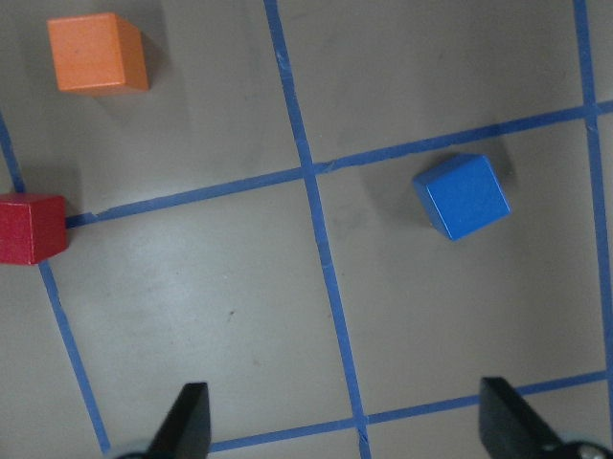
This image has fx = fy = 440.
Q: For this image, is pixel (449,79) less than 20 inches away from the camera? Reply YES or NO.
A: YES
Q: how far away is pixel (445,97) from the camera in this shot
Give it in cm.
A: It's roughly 36.4 centimeters from the lens.
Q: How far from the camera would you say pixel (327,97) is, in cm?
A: Around 36.5 centimeters.
